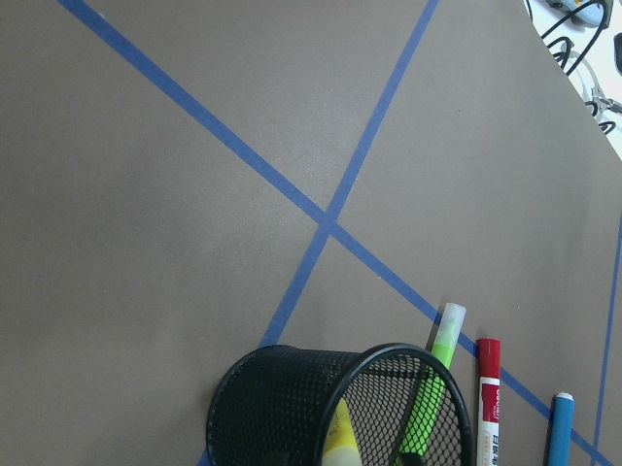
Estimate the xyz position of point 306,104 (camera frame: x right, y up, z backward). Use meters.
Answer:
(-0.003, 0.088, -0.304)

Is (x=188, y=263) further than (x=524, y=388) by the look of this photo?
No

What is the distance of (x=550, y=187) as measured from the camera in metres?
0.490

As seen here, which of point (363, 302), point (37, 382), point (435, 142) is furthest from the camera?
point (435, 142)

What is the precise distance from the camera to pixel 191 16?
0.262 meters

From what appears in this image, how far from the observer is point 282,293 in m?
0.269

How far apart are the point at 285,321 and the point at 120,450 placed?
10.5cm

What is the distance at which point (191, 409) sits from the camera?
22.7 cm

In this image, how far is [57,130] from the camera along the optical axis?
211 millimetres

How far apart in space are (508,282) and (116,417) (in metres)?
0.342

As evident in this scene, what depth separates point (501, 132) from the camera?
1.464 ft

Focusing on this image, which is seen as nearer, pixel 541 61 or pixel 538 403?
pixel 538 403

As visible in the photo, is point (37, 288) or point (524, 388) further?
point (524, 388)

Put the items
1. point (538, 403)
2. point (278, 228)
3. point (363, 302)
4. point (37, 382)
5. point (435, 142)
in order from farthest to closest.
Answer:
point (538, 403), point (435, 142), point (363, 302), point (278, 228), point (37, 382)

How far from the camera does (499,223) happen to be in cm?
41.8

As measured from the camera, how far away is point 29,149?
0.664 ft

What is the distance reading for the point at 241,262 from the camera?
0.839 ft

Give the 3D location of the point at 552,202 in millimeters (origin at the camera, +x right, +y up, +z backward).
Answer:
(261, 35, -488)

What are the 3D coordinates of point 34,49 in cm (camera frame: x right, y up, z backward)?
(-12.9, 8.7, -21.0)

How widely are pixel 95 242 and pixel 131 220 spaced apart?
0.020 meters

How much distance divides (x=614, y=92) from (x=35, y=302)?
1.120m

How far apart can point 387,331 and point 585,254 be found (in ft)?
1.090

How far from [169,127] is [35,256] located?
3.67 inches
